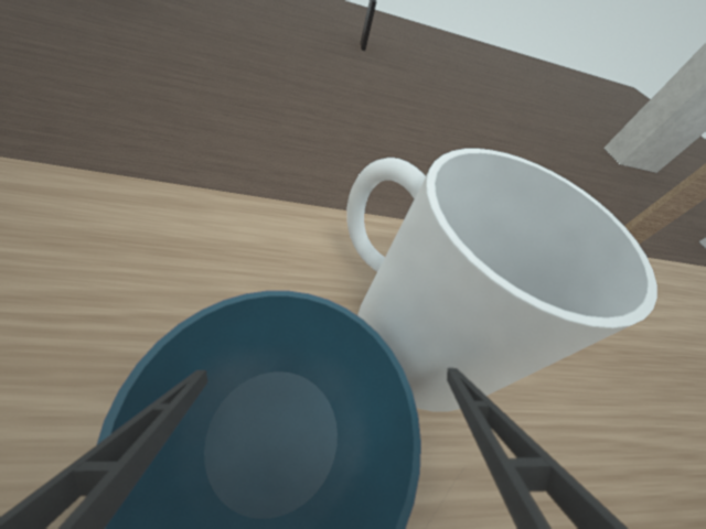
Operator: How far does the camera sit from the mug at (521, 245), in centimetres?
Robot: ~16.1 cm
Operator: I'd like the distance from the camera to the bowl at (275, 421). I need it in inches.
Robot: ~5.4 in
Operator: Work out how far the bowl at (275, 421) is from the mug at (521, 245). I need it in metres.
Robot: ~0.149 m
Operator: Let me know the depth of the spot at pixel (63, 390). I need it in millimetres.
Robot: ~129 mm
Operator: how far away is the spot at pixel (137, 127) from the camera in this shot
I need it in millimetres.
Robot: ~1316 mm
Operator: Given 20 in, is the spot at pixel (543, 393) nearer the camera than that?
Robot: yep
